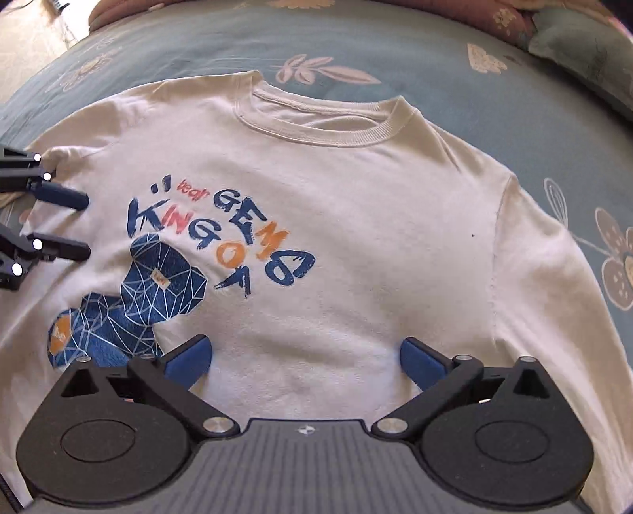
Depth reading at the surface at (423, 213)? 175 mm.
depth of the surface at (473, 496) 31 mm.
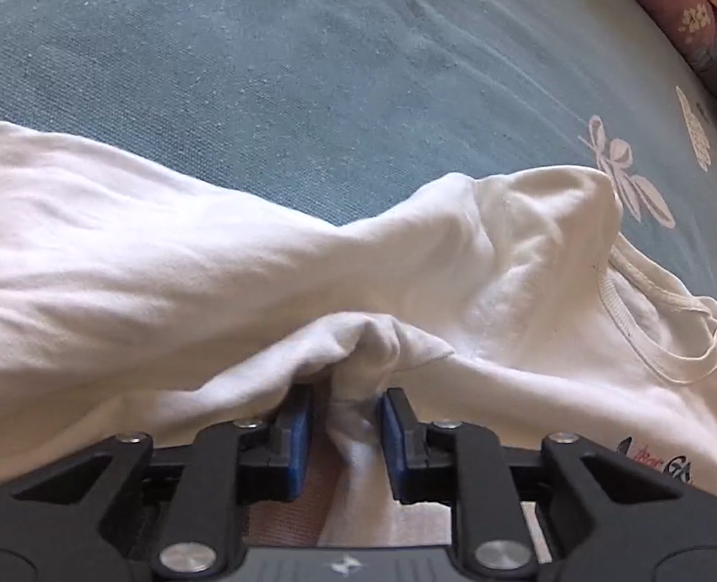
Depth reading at the surface at (227, 304)? 123 mm.
depth of the surface at (173, 41) 175 mm.
